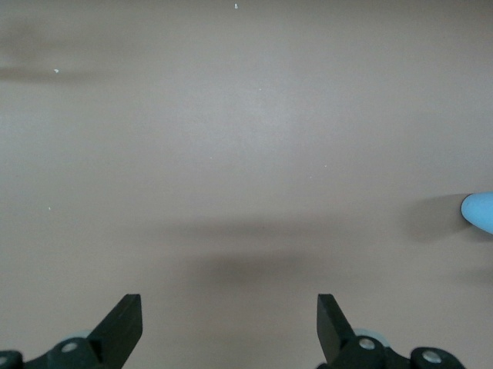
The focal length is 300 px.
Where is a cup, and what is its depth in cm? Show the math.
Pixel: (478, 212)
Edges: (476, 194), (476, 227)
Size in pixels = 227 - 194 = 33 px
Real size ~ 5.7 cm
Distance = focal length * real size / size in pixels = 300 * 5.7 / 33 = 51.8 cm
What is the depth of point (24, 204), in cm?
53.7
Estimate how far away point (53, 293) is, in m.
0.55
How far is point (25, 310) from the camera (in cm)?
55.4
